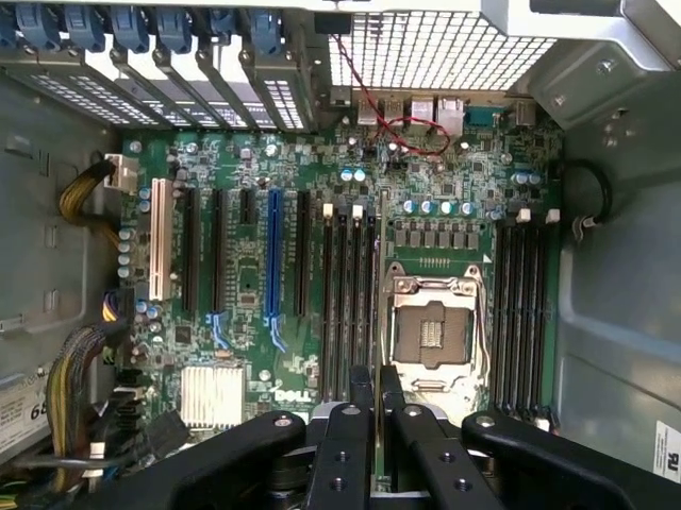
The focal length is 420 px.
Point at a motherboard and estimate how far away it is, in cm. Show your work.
Position in the image: (287, 260)
Endpoints: (121, 284), (501, 262)
Size in the image = √((501 - 121)² + (284 - 262)²) = 381 px
Physical size ≈ 27.9 cm
Distance from the camera = focal length · physical size / size in the image = 420 · 27.9 / 381 = 30.8 cm
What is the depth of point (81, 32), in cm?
18.2
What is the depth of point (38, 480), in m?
0.254
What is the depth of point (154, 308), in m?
0.302
